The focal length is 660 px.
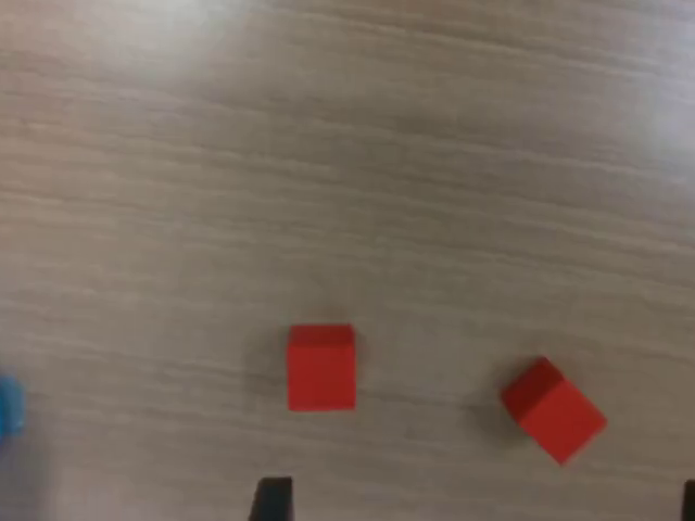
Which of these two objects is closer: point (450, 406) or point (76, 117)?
point (76, 117)

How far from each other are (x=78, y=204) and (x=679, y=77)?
0.234 m

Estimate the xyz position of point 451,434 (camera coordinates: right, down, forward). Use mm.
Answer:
(44, 72, 280)

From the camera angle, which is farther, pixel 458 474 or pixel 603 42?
pixel 458 474

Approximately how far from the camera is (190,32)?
246 mm

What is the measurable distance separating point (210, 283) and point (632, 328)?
173 millimetres

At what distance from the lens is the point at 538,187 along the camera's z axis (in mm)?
262

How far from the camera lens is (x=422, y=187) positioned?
260 mm

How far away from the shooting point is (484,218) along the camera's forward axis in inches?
10.37

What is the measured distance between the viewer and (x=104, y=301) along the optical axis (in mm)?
264

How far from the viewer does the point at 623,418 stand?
28.2 centimetres

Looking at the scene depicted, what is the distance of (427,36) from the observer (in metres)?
0.250

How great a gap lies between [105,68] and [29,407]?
13.8cm

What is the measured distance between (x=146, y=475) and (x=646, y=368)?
8.36 inches

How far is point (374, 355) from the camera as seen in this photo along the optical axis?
0.272 m

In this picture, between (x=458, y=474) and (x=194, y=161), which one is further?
(x=458, y=474)

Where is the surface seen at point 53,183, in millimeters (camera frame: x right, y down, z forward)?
(-111, -30, 255)

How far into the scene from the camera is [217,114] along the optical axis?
0.827ft

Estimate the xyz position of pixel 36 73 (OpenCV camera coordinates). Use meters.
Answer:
(-0.114, -0.070, 0.247)

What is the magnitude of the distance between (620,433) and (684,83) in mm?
144

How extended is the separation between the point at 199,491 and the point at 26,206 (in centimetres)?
13.4
